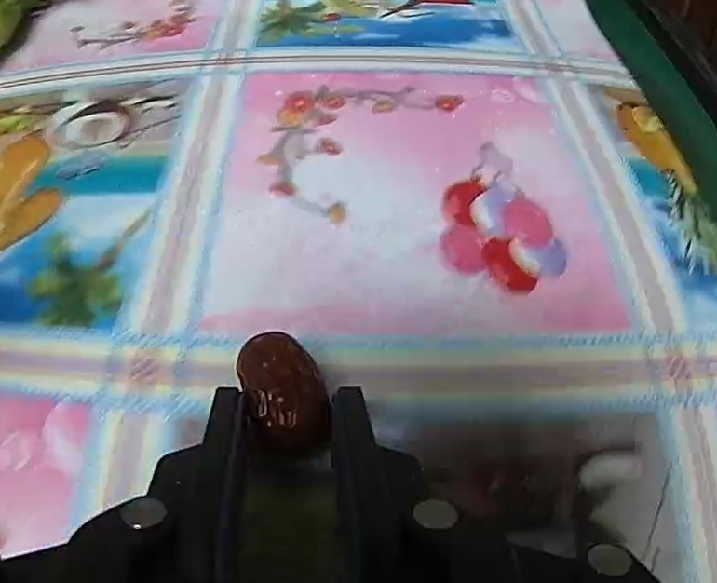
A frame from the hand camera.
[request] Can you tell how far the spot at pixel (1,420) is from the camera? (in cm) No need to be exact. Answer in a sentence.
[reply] From the viewpoint of this photo, the spot at pixel (1,420) is 13 centimetres away.
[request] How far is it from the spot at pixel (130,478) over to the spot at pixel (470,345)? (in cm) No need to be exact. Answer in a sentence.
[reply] In the real scene, the spot at pixel (130,478) and the spot at pixel (470,345) are separated by 9 centimetres, point to point.
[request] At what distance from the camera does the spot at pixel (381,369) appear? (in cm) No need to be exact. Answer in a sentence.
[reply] In this image, the depth of the spot at pixel (381,369) is roughly 14 centimetres.
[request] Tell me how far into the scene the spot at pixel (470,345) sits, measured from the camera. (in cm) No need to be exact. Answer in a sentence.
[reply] The spot at pixel (470,345) appears at a camera distance of 15 centimetres.
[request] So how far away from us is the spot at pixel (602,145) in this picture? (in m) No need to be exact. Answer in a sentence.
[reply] The distance from the camera to the spot at pixel (602,145) is 0.20 metres.
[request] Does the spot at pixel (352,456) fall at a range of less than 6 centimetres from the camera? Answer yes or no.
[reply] No
